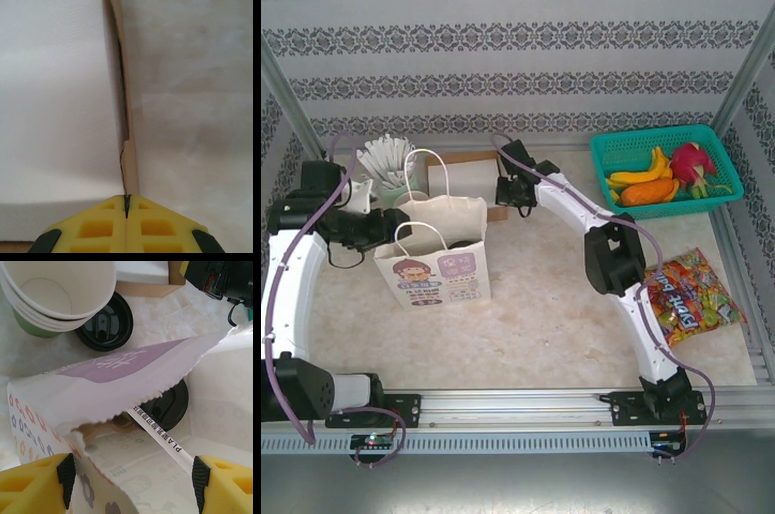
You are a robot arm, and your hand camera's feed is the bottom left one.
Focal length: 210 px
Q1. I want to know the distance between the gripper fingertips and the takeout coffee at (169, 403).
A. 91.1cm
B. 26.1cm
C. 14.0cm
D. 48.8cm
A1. B

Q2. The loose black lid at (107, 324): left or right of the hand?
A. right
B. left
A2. B

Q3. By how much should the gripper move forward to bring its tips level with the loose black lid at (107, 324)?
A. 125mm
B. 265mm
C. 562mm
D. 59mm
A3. B

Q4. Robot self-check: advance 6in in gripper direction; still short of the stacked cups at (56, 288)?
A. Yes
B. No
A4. A

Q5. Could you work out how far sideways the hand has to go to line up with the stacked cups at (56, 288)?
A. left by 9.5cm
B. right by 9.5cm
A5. A

